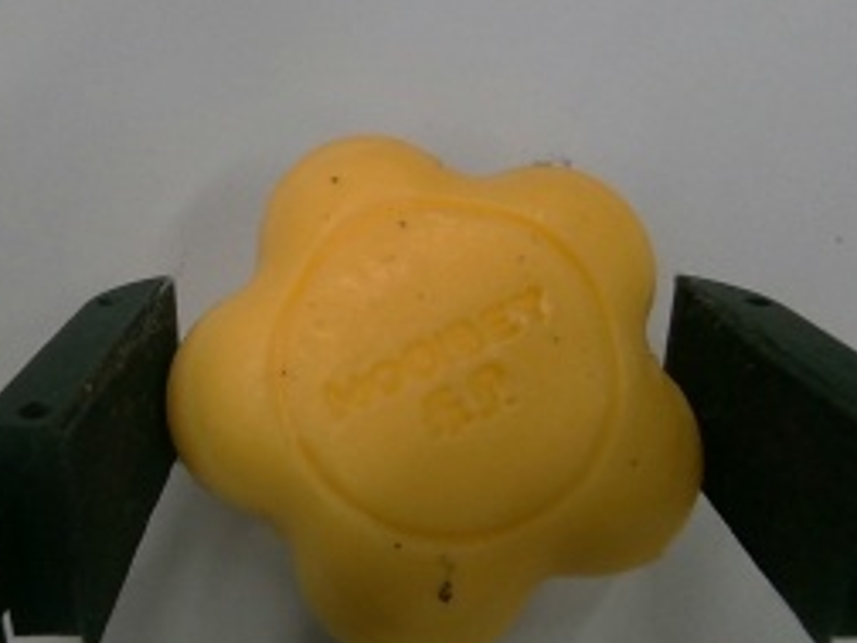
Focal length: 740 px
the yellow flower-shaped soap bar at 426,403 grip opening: 4.7 centimeters
